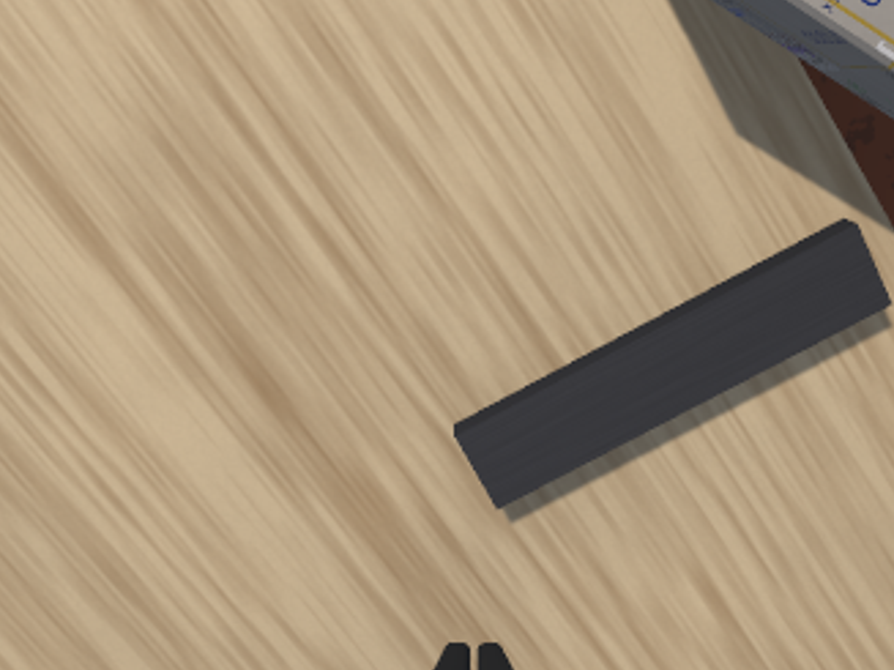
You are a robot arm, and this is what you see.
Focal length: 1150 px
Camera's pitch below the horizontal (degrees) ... 76°
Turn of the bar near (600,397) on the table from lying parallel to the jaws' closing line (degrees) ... 30°
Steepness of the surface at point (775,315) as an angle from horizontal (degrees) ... 0°
